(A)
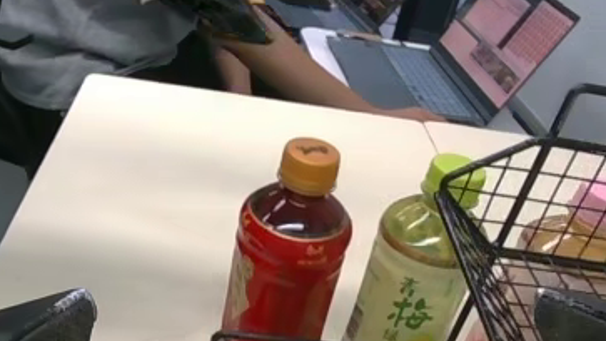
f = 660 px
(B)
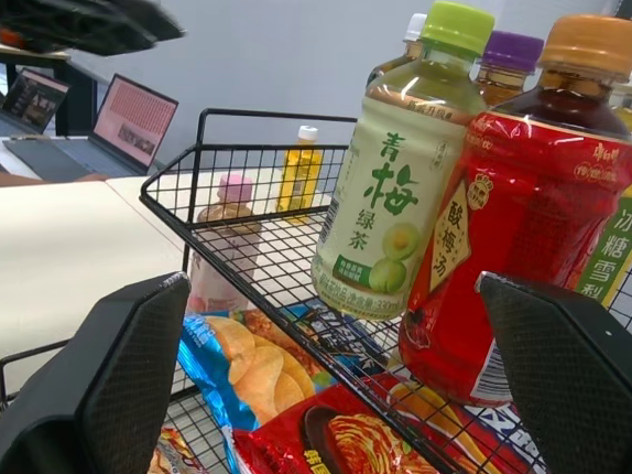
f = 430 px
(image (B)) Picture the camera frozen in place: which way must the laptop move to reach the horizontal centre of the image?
Right
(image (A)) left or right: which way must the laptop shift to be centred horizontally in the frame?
Left
